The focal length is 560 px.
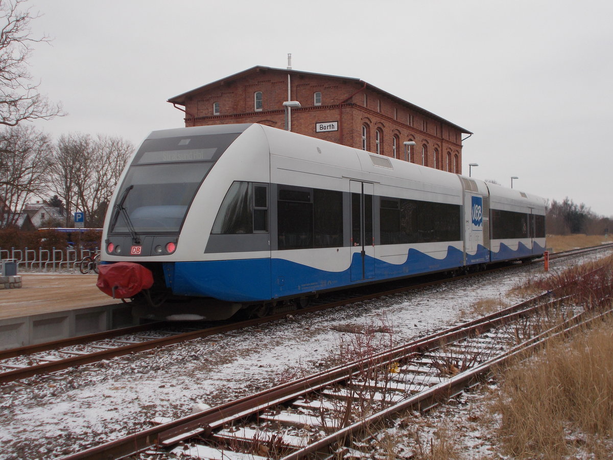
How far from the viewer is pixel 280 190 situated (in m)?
9.31

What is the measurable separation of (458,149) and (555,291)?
42.7 meters

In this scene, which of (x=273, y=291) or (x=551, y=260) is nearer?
(x=273, y=291)

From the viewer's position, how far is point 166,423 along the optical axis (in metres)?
4.25

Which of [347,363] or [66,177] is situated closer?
[347,363]

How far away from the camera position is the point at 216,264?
816cm

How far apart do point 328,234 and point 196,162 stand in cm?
311

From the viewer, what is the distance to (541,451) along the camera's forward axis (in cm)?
369

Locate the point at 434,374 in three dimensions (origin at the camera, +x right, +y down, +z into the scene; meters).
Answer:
(1.33, 1.51, 5.85)

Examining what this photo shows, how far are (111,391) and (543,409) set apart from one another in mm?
3939

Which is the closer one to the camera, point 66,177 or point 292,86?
point 292,86

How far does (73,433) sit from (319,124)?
1251 inches

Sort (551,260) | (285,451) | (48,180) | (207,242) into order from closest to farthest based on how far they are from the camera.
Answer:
(285,451) → (207,242) → (551,260) → (48,180)

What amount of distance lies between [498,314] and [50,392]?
736cm

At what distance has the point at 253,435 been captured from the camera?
401 centimetres

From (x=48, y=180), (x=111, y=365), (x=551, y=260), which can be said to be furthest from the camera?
(x=48, y=180)

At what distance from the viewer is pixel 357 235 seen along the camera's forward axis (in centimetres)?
1154

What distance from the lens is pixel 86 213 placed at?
53.2 m

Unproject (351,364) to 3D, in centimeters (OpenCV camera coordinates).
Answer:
(47, 142, 591)

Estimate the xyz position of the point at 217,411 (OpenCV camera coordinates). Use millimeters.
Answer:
(-722, 1479, 4574)

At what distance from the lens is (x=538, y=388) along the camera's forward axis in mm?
4586

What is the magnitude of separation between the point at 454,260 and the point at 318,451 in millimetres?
13686

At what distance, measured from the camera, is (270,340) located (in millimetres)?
8148
